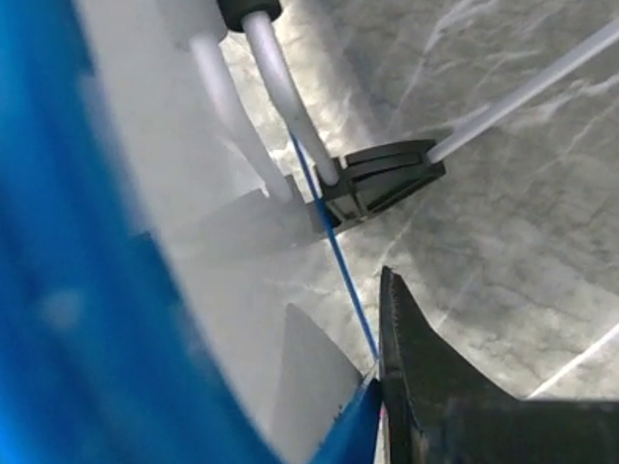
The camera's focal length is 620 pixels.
Q1. distance camera pixel (273, 60)
Tell me briefly.
A1. Roughly 153 mm from the viewpoint.

Q2. Give me the depth of pixel (578, 174). Tell me briefly.
A2. Looks like 171 mm.

Q3. What's the camera's distance to pixel (534, 134)? Tell me briefly.
A3. 180 mm.

Q4. Length of the straight line joining pixel (567, 377) and pixel (452, 190)? Tell me briefly.
A4. 72 mm

Q5. If I'm looking through this camera, how far away is pixel (591, 198)? Tell me briefly.
A5. 169 mm.

Q6. Which is nearest the camera out of pixel (452, 190) and pixel (578, 316)? Tell me briefly.
A6. Looks like pixel (578, 316).

